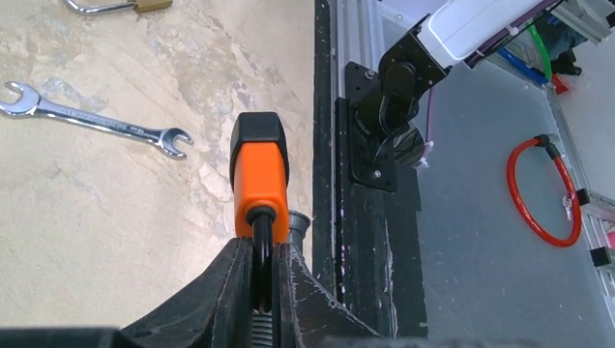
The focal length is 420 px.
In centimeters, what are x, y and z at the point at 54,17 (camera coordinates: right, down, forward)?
(-25.6, -15.8, 40.7)

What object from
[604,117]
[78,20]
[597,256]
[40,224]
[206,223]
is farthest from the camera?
[604,117]

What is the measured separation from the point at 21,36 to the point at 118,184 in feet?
0.567

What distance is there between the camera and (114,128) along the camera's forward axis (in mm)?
386

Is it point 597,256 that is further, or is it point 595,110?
point 595,110

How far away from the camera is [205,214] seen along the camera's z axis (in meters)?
0.399

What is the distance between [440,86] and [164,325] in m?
0.724

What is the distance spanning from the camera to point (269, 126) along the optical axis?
0.162 m

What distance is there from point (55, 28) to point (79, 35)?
0.87 inches

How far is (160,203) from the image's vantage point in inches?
14.96

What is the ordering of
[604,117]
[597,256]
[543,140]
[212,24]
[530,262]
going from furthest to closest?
[604,117] → [543,140] → [597,256] → [530,262] → [212,24]

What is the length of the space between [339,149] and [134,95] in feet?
0.817

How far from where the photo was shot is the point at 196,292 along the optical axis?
0.091 metres

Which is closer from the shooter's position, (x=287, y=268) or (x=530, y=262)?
(x=287, y=268)

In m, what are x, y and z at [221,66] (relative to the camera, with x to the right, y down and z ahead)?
(-0.103, -0.129, 0.496)

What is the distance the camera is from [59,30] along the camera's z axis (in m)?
0.404

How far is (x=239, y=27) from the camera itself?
542 mm

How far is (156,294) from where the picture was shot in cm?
34.3

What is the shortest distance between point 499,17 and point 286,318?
0.419 metres

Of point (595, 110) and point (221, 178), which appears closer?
point (221, 178)

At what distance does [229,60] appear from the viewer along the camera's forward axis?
0.507 meters

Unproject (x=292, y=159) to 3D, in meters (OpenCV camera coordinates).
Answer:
(-0.018, -0.016, 0.490)

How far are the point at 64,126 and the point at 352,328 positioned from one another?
1.229 ft
